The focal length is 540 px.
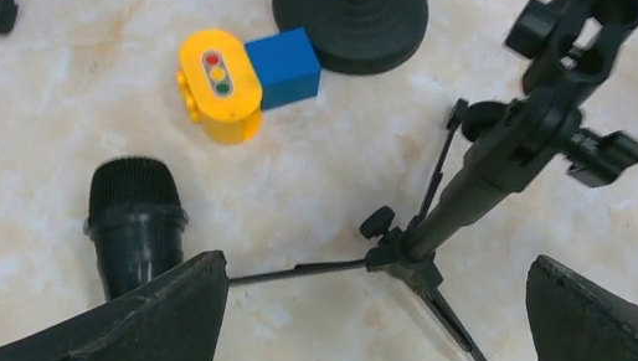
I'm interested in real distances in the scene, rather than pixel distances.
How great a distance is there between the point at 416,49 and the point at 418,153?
7.8 centimetres

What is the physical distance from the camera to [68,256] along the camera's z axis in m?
0.307

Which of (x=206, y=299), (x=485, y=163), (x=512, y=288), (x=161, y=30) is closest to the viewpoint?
(x=206, y=299)

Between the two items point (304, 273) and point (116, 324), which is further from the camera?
point (304, 273)

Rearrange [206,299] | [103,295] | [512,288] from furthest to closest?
[512,288] > [103,295] > [206,299]

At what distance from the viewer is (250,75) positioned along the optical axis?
1.059 ft

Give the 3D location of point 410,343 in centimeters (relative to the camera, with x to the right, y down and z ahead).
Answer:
(5.3, 9.4, 30.5)

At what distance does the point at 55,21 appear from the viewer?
0.361m

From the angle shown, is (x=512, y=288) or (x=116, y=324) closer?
(x=116, y=324)

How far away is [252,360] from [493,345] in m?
0.141

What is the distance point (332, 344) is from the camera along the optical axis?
301 mm

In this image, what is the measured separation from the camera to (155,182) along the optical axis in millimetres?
283

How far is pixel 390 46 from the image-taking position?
36.1 cm

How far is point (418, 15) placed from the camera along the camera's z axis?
373mm

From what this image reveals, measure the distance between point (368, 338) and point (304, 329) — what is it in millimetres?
37

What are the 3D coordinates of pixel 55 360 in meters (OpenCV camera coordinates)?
(-0.038, 0.026, 0.080)

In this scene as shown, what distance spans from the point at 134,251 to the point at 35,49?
0.167 metres

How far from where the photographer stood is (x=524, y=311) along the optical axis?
0.317 meters

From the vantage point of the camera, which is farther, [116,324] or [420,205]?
[420,205]

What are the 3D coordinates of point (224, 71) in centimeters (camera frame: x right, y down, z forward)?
(-5.4, -6.3, 32.2)

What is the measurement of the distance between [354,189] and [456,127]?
84 millimetres

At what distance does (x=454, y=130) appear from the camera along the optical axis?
1.169ft

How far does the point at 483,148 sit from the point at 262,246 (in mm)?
182
